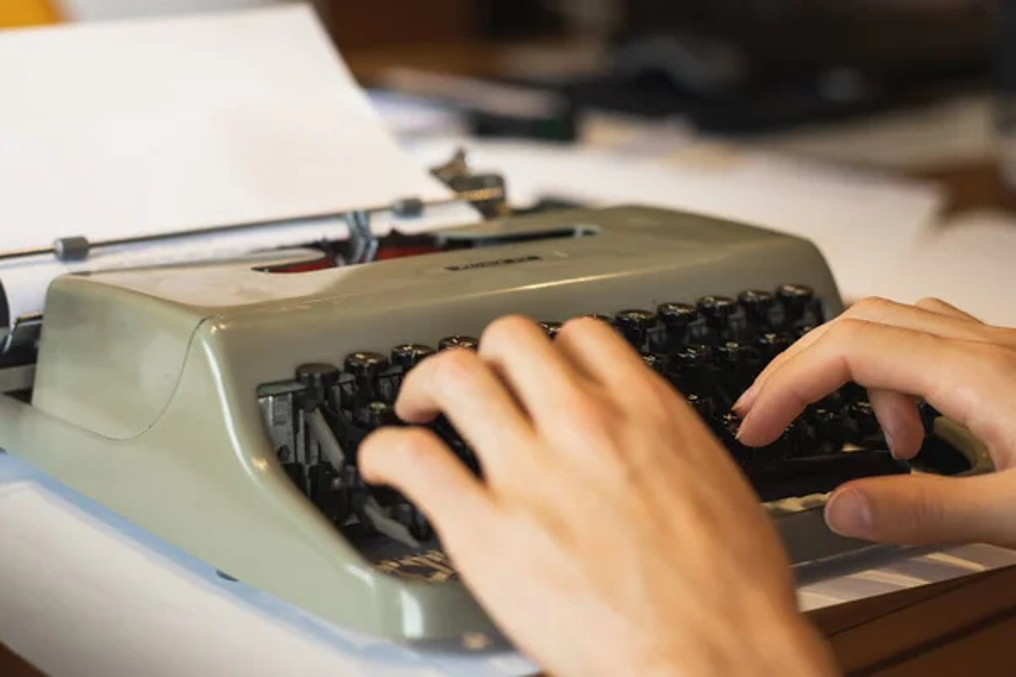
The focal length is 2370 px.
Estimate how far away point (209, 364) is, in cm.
74.3
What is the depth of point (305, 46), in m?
1.057
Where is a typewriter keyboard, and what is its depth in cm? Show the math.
Pixel: (666, 346)
Edge pixels: (275, 442), (930, 412)
Size in the image = √((930 - 275)² + (442 - 412)²) = 656 px
Actual size ≈ 21.7 cm
Distance from the camera = focal length × actual size / size in the image = 2370 × 21.7 / 656 = 78.4 cm
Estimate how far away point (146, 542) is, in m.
0.783
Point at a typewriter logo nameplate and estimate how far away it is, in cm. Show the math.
Pixel: (495, 263)
Edge pixels: (446, 269), (542, 258)
Size in the image = √((542 - 446)² + (269 - 258)²) = 97 px
Actual size ≈ 3.5 cm
Distance from the camera = focal length × actual size / size in the image = 2370 × 3.5 / 97 = 85.5 cm
